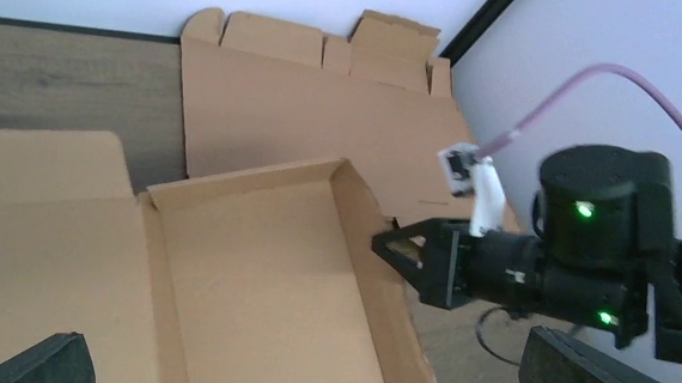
**How far would the fingers have to move in a straight line to touch the brown creased cardboard paper box at (236, 308) in centimeters? No need to be exact.**
36 cm.

